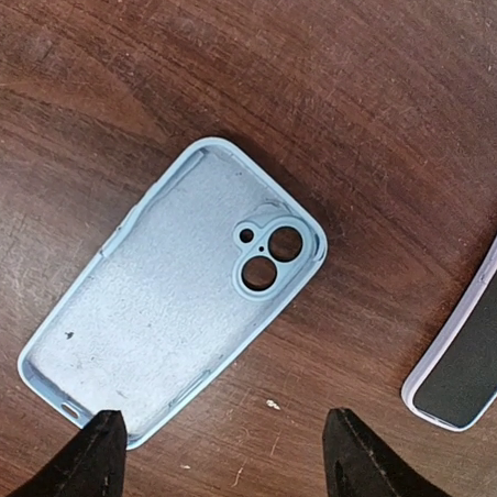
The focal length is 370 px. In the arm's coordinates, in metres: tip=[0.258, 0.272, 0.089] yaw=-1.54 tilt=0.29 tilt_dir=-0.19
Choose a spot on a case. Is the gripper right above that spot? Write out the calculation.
Case: at (174, 291)
Where the gripper would land: (212, 330)
Error right in the picture ≈ -0.016 m
Error up in the picture ≈ 0.020 m
Picture right, in the arm's axes = (cos(yaw), sin(yaw)) = (cos(-1.54), sin(-1.54)) = (0.031, -1.000)
Picture up, in the arm's axes = (-sin(yaw), cos(yaw)) = (1.000, 0.031)
Move = error right × picture right + error up × picture up = -0.016 × (0.031, -1.000) + 0.020 × (1.000, 0.031) = (0.020, 0.017) m
Goal = tip + move = (0.258, 0.272) + (0.020, 0.017) = (0.278, 0.289) m
Distance to move = √(0.020² + 0.017²) = 0.026 m
Lined up (within 0.02 m)? 0.026 ≥ 0.02, so no
